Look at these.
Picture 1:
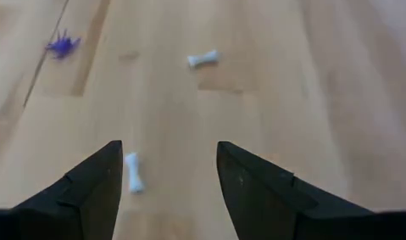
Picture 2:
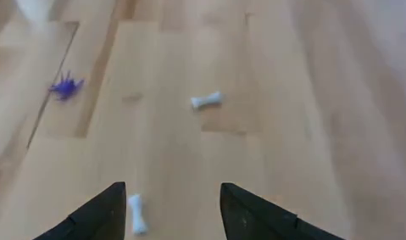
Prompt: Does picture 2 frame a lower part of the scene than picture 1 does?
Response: No.

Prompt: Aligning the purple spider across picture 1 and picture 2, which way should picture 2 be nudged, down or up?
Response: Up.

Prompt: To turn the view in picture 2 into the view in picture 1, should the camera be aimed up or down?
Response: Down.

